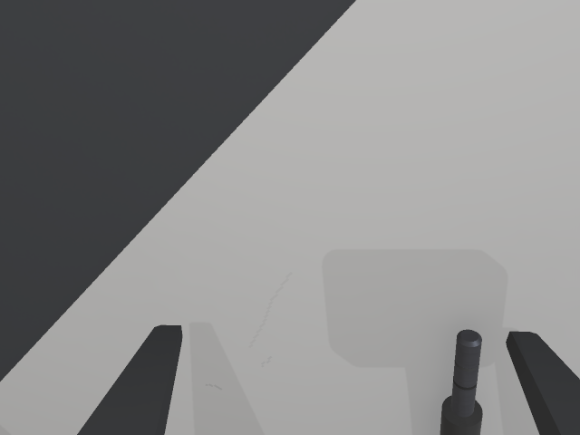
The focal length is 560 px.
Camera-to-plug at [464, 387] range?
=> 15.2 cm
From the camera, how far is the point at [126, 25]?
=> 10.8 cm
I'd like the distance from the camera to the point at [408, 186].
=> 12.8 cm
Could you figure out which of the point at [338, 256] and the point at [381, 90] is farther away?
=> The point at [338, 256]
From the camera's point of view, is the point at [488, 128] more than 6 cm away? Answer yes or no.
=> Yes
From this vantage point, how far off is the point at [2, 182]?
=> 12.6 cm
